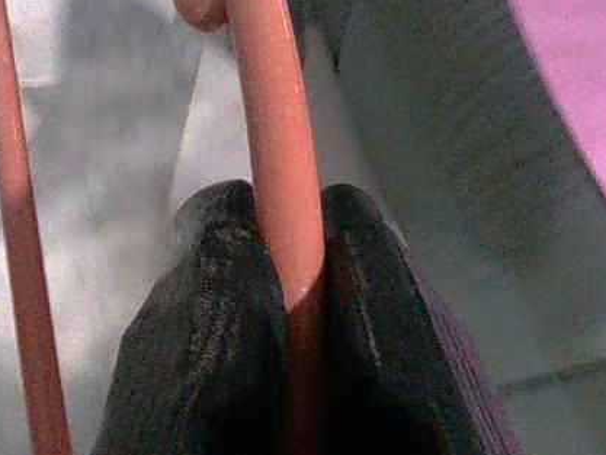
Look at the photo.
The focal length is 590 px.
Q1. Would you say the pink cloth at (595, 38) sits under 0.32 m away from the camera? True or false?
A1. False.

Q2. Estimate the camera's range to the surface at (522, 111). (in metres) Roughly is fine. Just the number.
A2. 0.52

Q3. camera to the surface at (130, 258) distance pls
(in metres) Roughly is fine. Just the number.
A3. 0.74

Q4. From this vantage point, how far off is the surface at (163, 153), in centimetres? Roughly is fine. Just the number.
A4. 82

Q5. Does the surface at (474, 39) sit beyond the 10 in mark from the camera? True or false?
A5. True.

